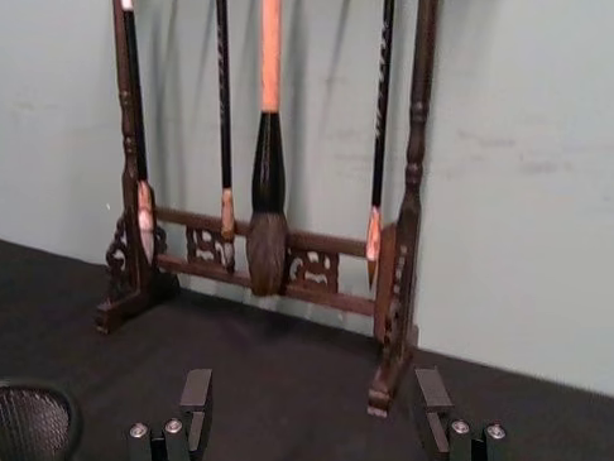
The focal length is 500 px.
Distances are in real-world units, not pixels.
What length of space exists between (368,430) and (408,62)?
10.04 inches

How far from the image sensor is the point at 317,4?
0.38 metres

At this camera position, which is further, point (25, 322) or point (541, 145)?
point (25, 322)

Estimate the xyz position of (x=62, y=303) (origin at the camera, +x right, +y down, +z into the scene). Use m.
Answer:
(-0.243, 0.073, 0.485)

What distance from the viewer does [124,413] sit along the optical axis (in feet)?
1.10

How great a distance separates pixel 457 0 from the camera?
335 mm

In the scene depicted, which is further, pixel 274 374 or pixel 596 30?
pixel 274 374

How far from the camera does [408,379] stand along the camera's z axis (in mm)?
378

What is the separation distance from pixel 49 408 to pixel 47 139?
1.461ft

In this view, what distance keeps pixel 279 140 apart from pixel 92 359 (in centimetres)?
23.2

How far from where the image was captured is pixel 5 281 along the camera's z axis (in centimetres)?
53.4

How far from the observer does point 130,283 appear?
455mm

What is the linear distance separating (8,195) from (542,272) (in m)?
0.62

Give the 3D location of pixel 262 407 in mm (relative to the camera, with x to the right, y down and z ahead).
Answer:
(-31, 123, 344)

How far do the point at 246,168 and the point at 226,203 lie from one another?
2.86 inches

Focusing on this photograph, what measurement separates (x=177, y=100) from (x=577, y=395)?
16.16 inches

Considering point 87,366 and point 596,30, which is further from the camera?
point 87,366

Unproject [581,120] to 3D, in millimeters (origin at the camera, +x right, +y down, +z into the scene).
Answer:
(176, -71, 323)

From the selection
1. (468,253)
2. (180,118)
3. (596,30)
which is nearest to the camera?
(596,30)

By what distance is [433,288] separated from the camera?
40.0 cm

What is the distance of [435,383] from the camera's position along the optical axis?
157 mm

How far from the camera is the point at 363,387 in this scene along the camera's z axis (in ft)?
1.21

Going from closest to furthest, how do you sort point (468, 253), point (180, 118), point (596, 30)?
1. point (596, 30)
2. point (468, 253)
3. point (180, 118)
